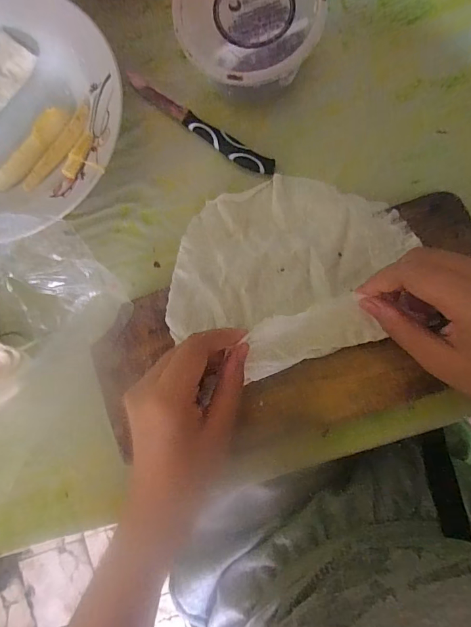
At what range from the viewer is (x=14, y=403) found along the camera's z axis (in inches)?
11.86

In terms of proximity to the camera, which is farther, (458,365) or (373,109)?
(373,109)

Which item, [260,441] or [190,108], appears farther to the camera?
[190,108]

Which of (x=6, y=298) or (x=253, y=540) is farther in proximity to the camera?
(x=253, y=540)

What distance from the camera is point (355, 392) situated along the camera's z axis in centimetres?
26.8

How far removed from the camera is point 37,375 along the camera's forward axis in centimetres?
30.1

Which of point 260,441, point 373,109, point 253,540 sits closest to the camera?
point 260,441

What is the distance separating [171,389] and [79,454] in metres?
0.141

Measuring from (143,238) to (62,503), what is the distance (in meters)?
0.222

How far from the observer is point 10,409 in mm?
301

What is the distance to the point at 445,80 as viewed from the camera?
0.984 feet

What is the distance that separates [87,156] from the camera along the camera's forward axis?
0.948 feet

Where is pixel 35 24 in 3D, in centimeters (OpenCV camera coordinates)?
(-16.5, -23.9, 30.9)

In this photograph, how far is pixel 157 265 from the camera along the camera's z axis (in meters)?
0.308

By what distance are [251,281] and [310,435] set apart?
0.405ft

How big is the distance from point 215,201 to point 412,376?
201 millimetres

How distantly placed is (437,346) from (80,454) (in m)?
0.274

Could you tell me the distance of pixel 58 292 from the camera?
0.289m

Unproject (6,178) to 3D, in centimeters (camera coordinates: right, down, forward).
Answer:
(-18.9, -11.2, 30.9)

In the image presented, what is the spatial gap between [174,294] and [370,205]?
0.164 m

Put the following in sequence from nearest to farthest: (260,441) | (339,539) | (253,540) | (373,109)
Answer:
(260,441) < (373,109) < (339,539) < (253,540)

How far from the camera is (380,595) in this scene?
0.231m

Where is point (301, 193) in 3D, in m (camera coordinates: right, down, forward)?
(0.053, -0.096, 0.300)
